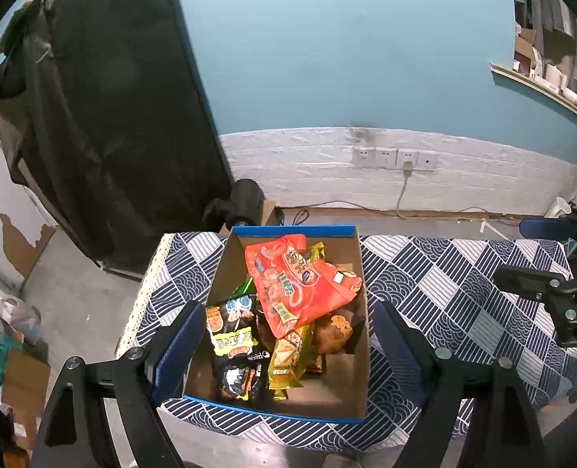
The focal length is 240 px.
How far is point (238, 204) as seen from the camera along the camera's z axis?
0.92 meters

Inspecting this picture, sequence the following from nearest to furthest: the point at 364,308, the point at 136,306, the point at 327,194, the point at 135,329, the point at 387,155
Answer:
the point at 364,308 < the point at 135,329 < the point at 136,306 < the point at 387,155 < the point at 327,194

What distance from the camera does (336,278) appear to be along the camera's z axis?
0.34m

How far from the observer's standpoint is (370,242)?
49.7 centimetres

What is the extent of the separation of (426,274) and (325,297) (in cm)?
27.7

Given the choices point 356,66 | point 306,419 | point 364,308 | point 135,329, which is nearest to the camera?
point 306,419

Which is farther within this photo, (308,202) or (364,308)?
(308,202)

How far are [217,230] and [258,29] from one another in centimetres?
75.0

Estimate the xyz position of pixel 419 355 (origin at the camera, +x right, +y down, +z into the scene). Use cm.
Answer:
(4.7, 4.3, 7.0)

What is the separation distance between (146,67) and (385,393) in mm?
894

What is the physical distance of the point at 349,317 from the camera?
0.29 metres

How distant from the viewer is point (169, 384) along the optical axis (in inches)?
2.66

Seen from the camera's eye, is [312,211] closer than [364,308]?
No

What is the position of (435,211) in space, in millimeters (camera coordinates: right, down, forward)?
(684, -109, 983)

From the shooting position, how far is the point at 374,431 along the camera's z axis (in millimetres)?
259

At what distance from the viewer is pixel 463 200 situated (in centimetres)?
90.2

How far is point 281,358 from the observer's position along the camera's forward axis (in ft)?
0.85

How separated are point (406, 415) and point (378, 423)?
4.5 cm

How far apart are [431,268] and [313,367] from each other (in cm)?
31.5

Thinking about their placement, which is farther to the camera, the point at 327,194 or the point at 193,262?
the point at 327,194

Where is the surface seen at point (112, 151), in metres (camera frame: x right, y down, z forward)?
(-0.404, -0.191, 0.430)

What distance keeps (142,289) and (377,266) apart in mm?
530

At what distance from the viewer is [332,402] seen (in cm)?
30.9
